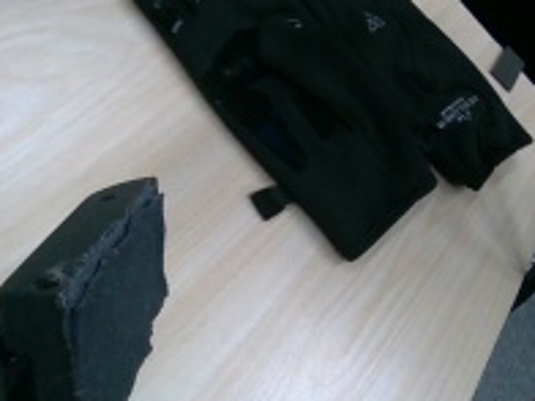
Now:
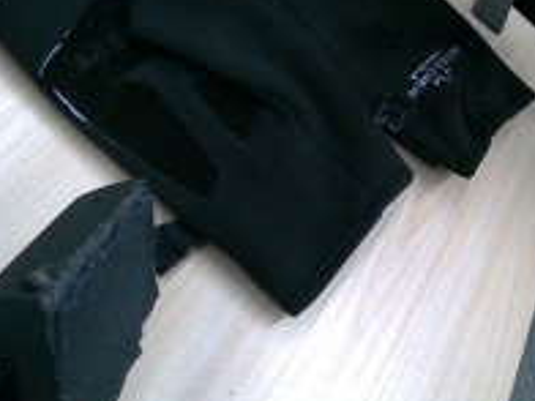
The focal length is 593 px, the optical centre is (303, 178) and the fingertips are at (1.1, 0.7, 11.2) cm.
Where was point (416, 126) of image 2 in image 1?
[442, 149]
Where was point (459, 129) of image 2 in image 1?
[473, 155]
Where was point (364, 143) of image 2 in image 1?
[406, 154]
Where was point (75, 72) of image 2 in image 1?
[221, 78]
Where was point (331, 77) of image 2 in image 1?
[386, 105]
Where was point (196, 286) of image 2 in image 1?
[287, 231]
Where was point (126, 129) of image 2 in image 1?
[251, 121]
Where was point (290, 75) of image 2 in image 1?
[358, 99]
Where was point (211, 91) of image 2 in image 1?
[305, 103]
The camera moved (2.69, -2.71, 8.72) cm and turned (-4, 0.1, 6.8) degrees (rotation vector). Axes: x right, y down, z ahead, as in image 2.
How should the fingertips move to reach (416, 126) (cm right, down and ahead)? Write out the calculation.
In image 1: (442, 149)
Lens distortion: small
With the camera's turn undone = (442, 149) rotated by (4, -0.1, -6.8) degrees = (435, 91)
Disparity in y = 91 − 126 = -35 px
Pixels from centre = 91 − 178 = -87 px
Depth = (focal length × move down − pixels from centre × move ahead) / disparity = (593 × (-2.71) − (-87) × 8.72) / (-35) = (-1607.03 − (-758.64)) / (-35) = -848.39 / (-35) = 24.2 cm
Right of the camera = (x − centre x) × depth / focal length = (416 − 303) × 24.2 / 593 = 4.6 cm
Down from the camera = (y − centre y) × depth / focal length = (126 − 178) × 24.2 / 593 = -2.1 cm
From the fingertips = (right, down, depth) − fingertips = (4.6, -2.1, 24.2) − (1.1, 0.7, 11.2) = (3.5, -2.8, 13.0) cm
Between the fingers? no
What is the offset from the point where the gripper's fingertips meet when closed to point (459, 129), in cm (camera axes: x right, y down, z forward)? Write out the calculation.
In image 1: (473, 155)
Lens distortion: small
With the camera's turn undone = (473, 155) rotated by (4, -0.1, -6.8) degrees = (467, 93)
Disparity in y = 93 − 129 = -36 px
Pixels from centre = 93 − 178 = -85 px
Depth = (focal length × move down − pixels from centre × move ahead) / disparity = (593 × (-2.71) − (-85) × 8.72) / (-36) = (-1607.03 − (-741.2)) / (-36) = -865.83 / (-36) = 24.1 cm
Right of the camera = (x − centre x) × depth / focal length = (459 − 303) × 24.1 / 593 = 6.3 cm
Down from the camera = (y − centre y) × depth / focal length = (129 − 178) × 24.1 / 593 = -2.0 cm
From the fingertips = (right, down, depth) − fingertips = (6.3, -2.0, 24.1) − (1.1, 0.7, 11.2) = (5.2, -2.7, 12.9) cm
Between the fingers? no
